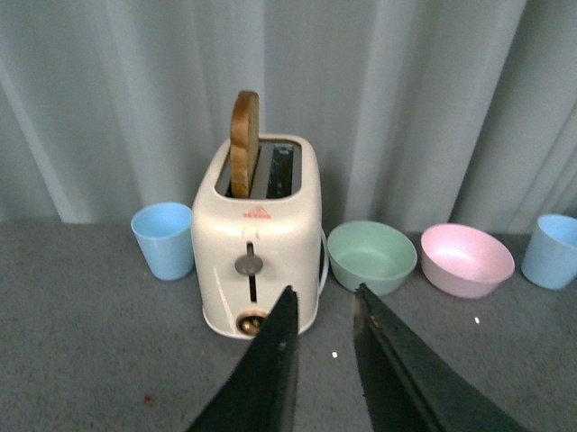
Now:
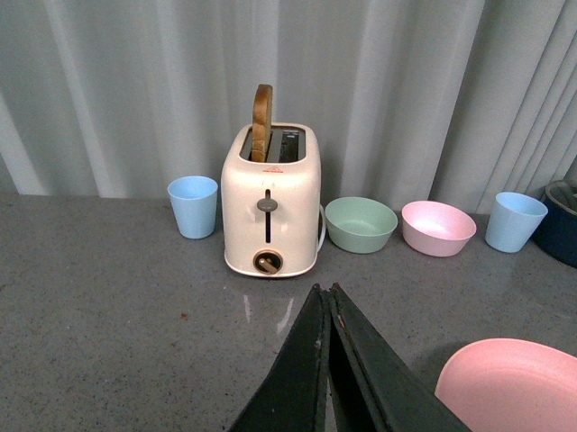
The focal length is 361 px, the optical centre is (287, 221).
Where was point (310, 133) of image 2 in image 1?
[308, 149]
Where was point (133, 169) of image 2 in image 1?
[98, 189]
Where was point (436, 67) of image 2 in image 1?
[468, 62]
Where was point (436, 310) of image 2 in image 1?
[471, 381]
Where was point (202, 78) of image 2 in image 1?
[171, 81]
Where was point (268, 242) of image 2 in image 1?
[253, 301]
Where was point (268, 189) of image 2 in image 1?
[250, 242]
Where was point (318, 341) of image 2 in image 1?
on the gripper
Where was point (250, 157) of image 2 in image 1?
[229, 191]
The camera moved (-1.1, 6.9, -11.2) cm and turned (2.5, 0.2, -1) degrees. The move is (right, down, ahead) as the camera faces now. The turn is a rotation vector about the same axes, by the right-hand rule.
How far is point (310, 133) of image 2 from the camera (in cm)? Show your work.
Same point in image 1: (308, 149)
Lens distortion: small
With the camera's turn undone = (308, 149) rotated by (-2.5, -0.2, 1) degrees = (308, 166)
Shift in y = 166 - 133 = 33 px
Pixels from centre = 166 - 221 = -55 px
Depth = (focal length * move down - pixels from centre * move ahead) / shift = (361 * 6.9 - (-55) * (-11.2)) / 33 = (2490.9 - 616) / 33 = 1874.9 / 33 = 56.8 cm
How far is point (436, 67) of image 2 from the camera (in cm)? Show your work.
Same point in image 1: (468, 62)
Lens distortion: small
With the camera's turn undone = (468, 62) rotated by (-2.5, -0.2, 1) degrees = (466, 84)
Shift in x = 466 - 436 = 30 px
Pixels from centre = 466 - 287 = 179 px
Depth = (focal length * move right - pixels from centre * move ahead) / shift = (361 * (-1.1) - 179 * (-11.2)) / 30 = (-397.1 - (-2004.8)) / 30 = 1607.7 / 30 = 53.6 cm
